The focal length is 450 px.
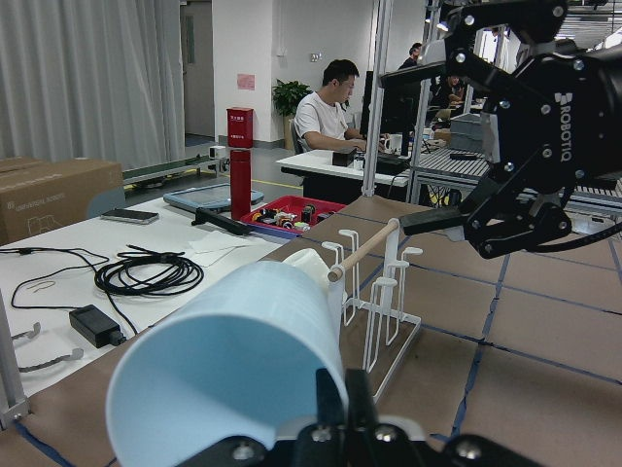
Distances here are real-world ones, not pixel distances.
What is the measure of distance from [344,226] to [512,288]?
1.464 ft

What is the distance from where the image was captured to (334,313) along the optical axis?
21.90 inches

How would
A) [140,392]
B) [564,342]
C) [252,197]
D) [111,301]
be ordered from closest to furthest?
[140,392] → [564,342] → [111,301] → [252,197]

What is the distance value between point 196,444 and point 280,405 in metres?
0.04

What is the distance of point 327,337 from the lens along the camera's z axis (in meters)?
0.16

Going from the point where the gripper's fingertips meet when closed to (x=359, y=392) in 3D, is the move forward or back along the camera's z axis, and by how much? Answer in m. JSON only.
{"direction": "back", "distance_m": 0.021}

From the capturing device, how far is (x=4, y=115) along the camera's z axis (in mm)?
3136

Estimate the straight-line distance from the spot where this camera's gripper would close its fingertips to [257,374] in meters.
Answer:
0.06

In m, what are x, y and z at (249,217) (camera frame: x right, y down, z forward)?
(-0.199, -0.047, 1.357)

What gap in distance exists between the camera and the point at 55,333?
2.655ft

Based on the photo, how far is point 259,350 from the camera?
210 millimetres

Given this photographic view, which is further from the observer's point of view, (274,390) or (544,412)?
(544,412)

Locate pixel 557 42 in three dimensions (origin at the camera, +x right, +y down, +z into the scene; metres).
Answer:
(0.144, -0.114, 0.267)

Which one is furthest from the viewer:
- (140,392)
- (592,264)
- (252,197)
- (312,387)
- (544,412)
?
(252,197)

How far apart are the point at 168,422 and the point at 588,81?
0.898 feet

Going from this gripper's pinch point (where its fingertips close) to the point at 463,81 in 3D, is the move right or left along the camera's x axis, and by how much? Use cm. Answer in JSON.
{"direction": "right", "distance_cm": 7.5}

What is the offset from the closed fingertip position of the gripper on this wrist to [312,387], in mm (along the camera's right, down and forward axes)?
(-13, 6, 27)

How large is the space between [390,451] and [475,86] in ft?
0.72

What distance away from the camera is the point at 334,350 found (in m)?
0.15

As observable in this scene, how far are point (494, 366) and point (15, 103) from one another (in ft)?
11.98

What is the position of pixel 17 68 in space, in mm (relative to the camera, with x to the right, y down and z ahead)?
(-2097, -1160, 3155)

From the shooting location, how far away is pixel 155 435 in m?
0.16

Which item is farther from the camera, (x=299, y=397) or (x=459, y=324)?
(x=459, y=324)

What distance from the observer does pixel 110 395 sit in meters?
0.15

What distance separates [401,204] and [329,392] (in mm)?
1303

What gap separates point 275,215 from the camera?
4.480 feet

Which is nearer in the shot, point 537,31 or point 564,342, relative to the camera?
point 537,31
